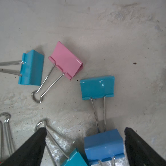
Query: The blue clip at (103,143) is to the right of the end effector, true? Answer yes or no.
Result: Yes.
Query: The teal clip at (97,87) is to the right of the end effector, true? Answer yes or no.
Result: Yes.
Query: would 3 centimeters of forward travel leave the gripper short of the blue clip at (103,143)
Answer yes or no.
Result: No.
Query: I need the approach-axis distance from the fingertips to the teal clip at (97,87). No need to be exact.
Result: 6 centimeters.
